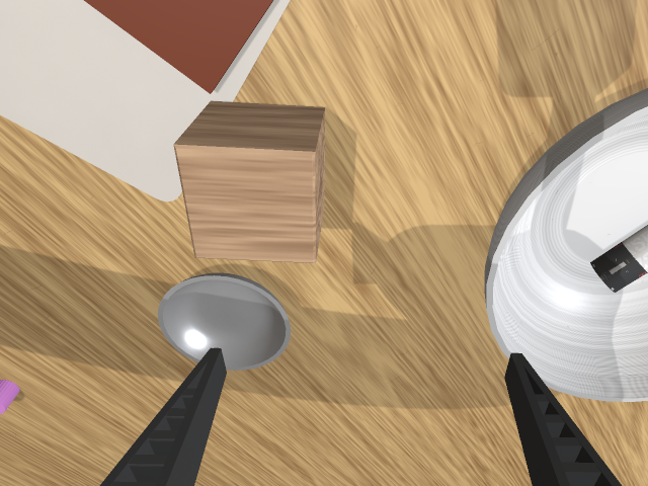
distance from the bowl at x=619, y=192 to the block at x=254, y=181 is roughly nineteen centimetres
The picture puts the surface at x=381, y=374 at a depth of thirty-four centimetres.
The bowl at x=619, y=192 has a depth from the camera of twenty-four centimetres.
The z-distance from the camera to the block at x=254, y=181 is nineteen centimetres.
Out of the surface at x=479, y=187 and the surface at x=62, y=297, the one further from the camera is the surface at x=62, y=297.
The nearer to the camera, of the surface at x=82, y=265 and the surface at x=279, y=2, is the surface at x=279, y=2.
